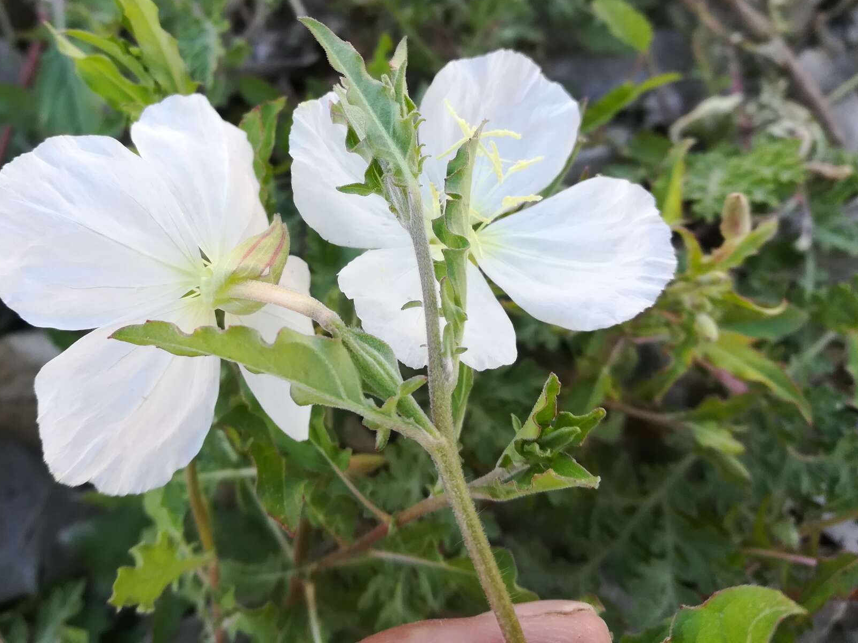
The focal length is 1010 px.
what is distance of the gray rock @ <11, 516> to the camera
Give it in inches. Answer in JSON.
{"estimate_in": 10.1}

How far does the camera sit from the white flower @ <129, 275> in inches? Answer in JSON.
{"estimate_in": 5.9}

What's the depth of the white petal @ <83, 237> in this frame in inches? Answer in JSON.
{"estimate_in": 5.8}

